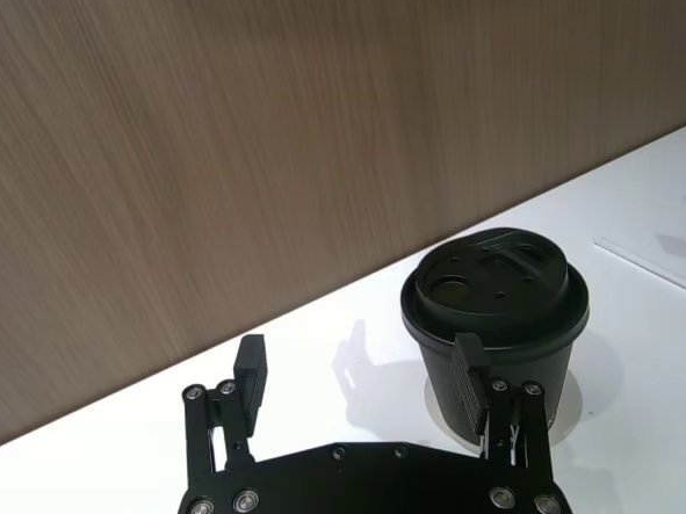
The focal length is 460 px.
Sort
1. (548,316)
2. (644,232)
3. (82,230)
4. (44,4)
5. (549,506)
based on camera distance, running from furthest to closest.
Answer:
(644,232) > (82,230) > (44,4) > (548,316) > (549,506)

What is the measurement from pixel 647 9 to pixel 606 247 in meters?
0.271

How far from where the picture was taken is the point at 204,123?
0.321 m

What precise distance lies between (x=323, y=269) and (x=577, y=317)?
25.4cm

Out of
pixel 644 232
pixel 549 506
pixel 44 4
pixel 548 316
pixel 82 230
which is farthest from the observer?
pixel 644 232

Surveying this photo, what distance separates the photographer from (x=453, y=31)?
37.9 centimetres

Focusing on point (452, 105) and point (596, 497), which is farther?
point (452, 105)

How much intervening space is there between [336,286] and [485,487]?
326mm

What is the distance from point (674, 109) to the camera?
56.1cm

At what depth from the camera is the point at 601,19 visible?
445 millimetres

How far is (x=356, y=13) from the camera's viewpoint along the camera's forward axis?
337 millimetres

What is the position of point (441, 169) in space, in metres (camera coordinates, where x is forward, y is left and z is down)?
(0.432, -0.093, -0.082)

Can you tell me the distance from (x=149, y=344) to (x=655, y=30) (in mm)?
597

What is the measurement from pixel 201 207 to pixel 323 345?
14.3 cm

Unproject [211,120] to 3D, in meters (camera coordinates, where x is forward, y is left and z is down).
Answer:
(0.322, 0.093, -0.097)

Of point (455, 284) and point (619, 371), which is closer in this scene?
point (455, 284)

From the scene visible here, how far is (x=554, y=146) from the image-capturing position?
490 millimetres

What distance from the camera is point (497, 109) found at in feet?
1.422

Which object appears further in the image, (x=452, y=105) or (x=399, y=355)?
(x=452, y=105)

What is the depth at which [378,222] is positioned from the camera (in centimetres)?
42.5

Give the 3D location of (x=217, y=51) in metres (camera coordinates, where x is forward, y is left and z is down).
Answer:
(0.306, 0.085, -0.139)

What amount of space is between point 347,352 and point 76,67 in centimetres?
26.4

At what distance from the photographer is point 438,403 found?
267 millimetres
